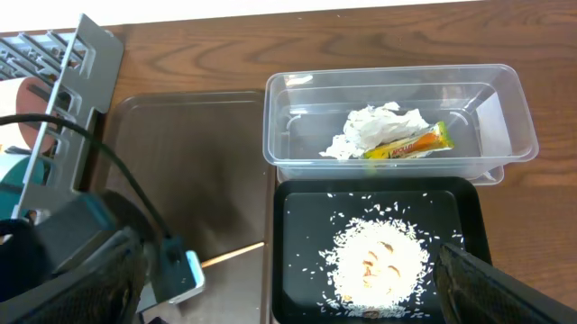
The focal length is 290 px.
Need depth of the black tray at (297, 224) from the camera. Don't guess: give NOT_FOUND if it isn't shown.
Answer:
Approx. 0.426m
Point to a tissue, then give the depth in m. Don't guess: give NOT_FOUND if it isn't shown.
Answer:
(379, 126), 0.438m
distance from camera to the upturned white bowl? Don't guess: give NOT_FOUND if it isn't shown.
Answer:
NOT_FOUND
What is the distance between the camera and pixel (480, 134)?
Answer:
Approx. 0.424m
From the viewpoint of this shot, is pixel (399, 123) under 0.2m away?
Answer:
No
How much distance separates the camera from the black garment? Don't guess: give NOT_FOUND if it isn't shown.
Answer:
NOT_FOUND
